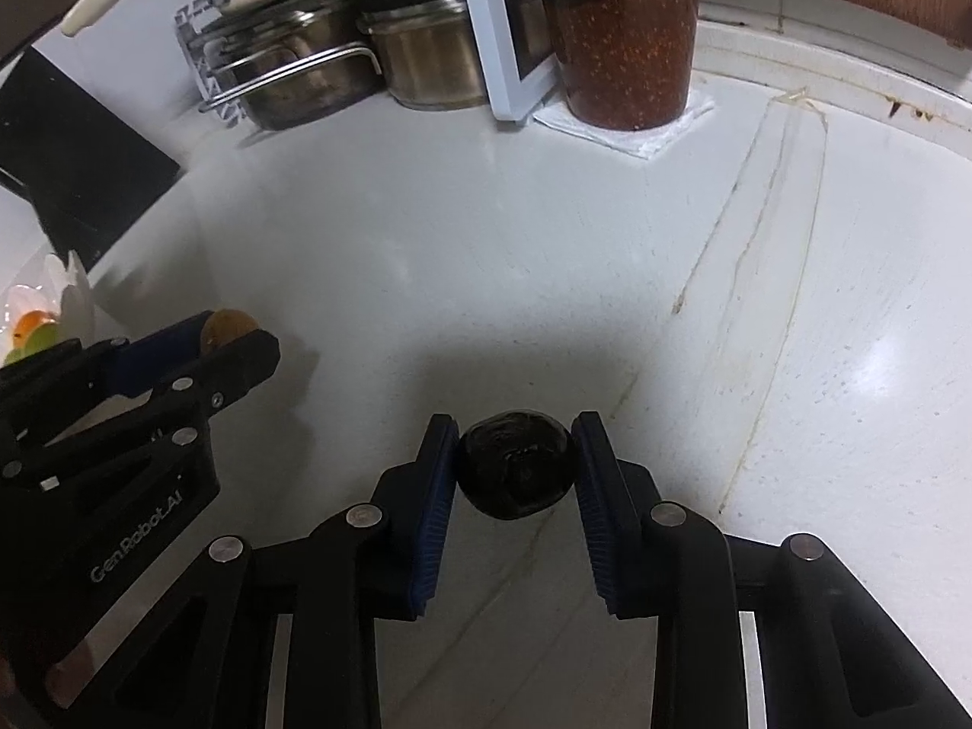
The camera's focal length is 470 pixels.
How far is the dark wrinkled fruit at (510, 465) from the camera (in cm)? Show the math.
Physical size ≈ 2.9 cm
Edges: (462, 490), (569, 436)
Size in pixels = √((569 − 462)² + (490 − 436)²) = 120 px
Depth = focal length × physical size / size in pixels = 470 × 2.9 / 120 = 11.4 cm
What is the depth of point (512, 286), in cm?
21.4
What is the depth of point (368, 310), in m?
0.219
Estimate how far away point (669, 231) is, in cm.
22.2
